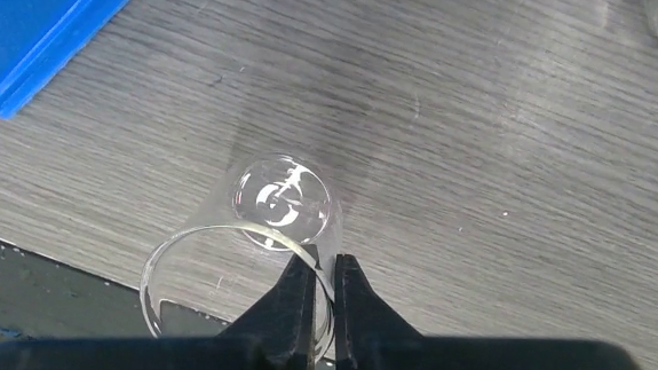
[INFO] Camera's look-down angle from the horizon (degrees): 65
